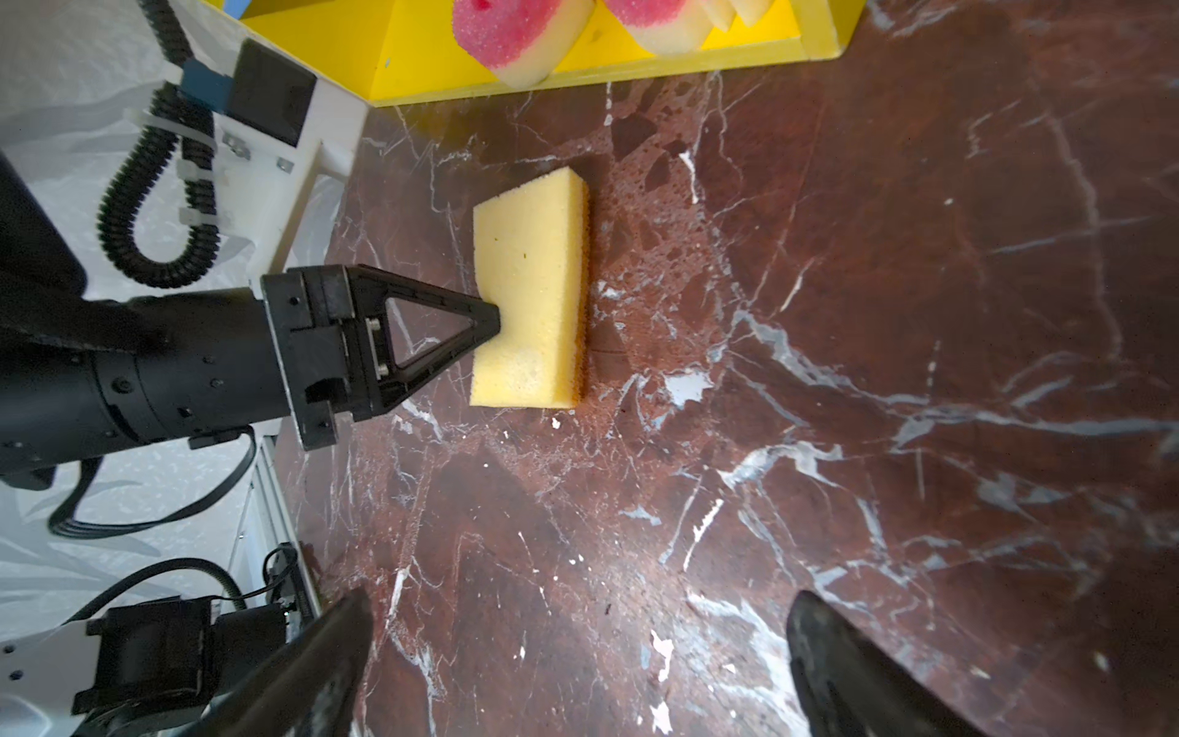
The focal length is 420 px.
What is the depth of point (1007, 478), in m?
0.112
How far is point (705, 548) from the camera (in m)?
0.163
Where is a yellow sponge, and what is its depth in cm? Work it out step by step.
Pixel: (530, 300)
Edges: (528, 407), (532, 180)
Size in the image = √((532 − 528)² + (407 − 180)²) = 227 px
Actual size ≈ 11.5 cm
Distance = focal length × actual size / size in the image = 420 × 11.5 / 227 = 21.3 cm
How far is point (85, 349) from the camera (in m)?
0.147
